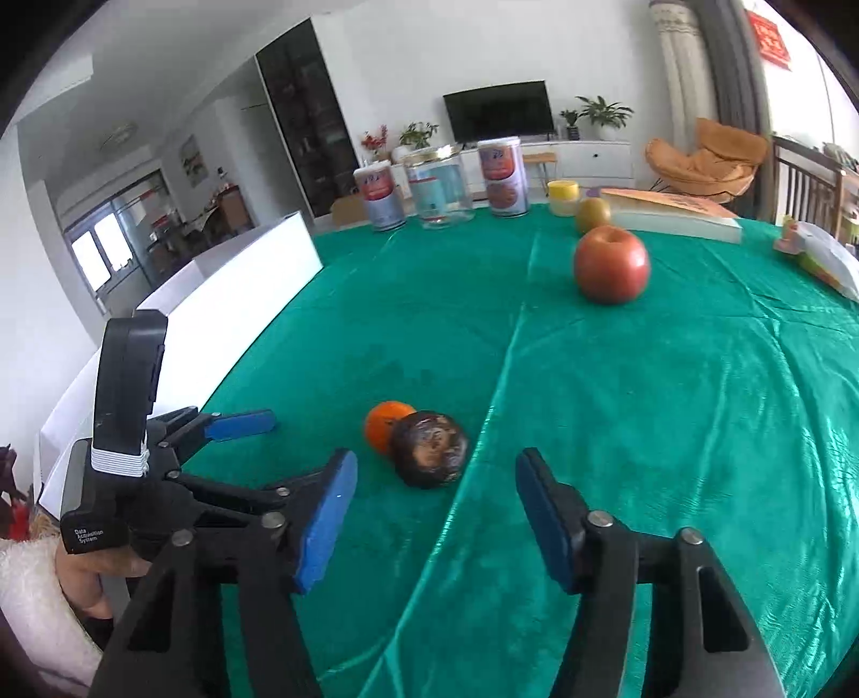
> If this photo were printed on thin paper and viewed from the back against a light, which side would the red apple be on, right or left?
Left.
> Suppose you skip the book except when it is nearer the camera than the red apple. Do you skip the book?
Yes.
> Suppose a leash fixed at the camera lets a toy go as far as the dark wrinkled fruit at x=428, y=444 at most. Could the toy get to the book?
No.
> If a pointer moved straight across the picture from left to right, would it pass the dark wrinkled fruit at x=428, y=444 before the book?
Yes.
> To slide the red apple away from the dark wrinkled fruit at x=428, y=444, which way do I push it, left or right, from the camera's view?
Right.
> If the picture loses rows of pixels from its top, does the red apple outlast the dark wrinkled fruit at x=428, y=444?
No.
